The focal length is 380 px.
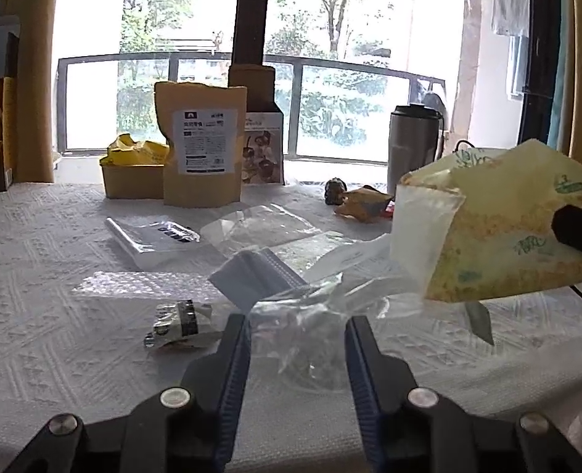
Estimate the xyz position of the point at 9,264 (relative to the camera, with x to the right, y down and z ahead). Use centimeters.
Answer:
(-30.8, 3.3, 33.1)

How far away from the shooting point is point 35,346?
8.93 inches

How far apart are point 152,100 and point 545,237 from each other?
2.423 metres

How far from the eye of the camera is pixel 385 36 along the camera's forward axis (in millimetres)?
2255

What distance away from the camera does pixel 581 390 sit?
21.2 cm

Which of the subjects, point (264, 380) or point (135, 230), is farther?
point (135, 230)

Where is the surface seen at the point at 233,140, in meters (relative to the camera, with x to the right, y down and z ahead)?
(-0.087, -0.146, 0.560)

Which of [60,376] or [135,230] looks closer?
[60,376]

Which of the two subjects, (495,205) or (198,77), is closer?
(495,205)

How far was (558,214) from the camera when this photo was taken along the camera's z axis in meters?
0.144

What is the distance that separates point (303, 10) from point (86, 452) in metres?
2.555

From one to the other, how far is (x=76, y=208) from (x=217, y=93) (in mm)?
280

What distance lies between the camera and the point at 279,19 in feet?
7.000

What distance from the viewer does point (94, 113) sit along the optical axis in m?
2.147

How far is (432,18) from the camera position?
85.64 inches

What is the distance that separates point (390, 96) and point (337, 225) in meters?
2.154

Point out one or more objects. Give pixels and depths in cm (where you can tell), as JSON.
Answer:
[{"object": "blue-grey pouch", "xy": [254, 276], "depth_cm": 27.5}, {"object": "crumpled clear plastic wrapper", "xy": [301, 332]}, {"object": "brown pouch", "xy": [202, 147], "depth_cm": 53.9}, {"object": "small crumpled snack wrapper", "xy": [177, 329], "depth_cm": 23.9}, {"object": "steel flask", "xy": [415, 147], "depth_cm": 60.0}]

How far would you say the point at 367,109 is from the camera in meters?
2.388
